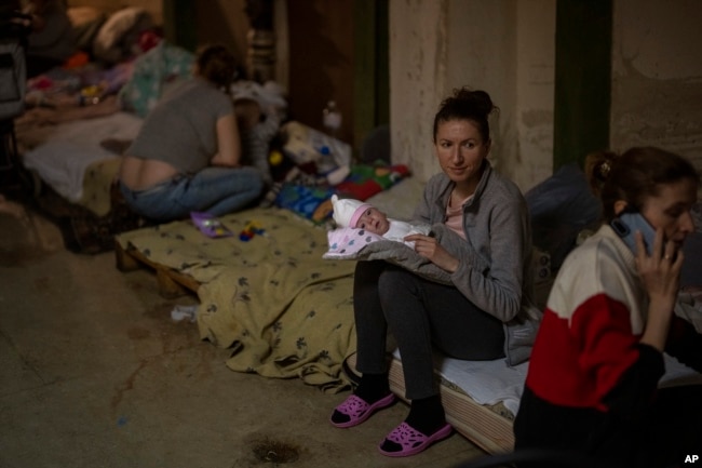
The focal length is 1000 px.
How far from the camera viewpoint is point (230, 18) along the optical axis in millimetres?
8531

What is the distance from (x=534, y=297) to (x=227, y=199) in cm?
262

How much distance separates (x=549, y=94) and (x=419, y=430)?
2.51m

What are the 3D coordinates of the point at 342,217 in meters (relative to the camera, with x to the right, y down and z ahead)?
(-0.03, -0.06, 3.44)

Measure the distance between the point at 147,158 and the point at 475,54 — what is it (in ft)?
6.22

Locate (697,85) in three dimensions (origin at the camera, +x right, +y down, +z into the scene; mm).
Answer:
(1617, -691, 4652)

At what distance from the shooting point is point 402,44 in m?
5.70

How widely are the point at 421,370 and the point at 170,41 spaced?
20.1ft

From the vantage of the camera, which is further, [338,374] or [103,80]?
[103,80]

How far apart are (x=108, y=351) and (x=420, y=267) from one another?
1.69 metres

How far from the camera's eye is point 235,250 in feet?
16.8

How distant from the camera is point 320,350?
3904 millimetres

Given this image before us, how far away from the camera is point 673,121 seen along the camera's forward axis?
4723 mm

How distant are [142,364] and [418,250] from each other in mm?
1515

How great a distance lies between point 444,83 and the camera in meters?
5.36

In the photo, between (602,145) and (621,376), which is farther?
(602,145)

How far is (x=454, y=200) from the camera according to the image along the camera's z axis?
351 centimetres

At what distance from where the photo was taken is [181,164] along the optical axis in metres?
5.55

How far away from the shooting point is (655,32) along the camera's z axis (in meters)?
4.62

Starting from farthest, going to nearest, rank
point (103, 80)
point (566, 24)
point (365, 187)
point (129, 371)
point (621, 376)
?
1. point (103, 80)
2. point (365, 187)
3. point (566, 24)
4. point (129, 371)
5. point (621, 376)

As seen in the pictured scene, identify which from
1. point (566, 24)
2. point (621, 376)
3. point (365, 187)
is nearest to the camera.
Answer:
point (621, 376)

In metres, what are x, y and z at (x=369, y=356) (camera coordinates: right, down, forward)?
(0.07, 0.43, 3.47)
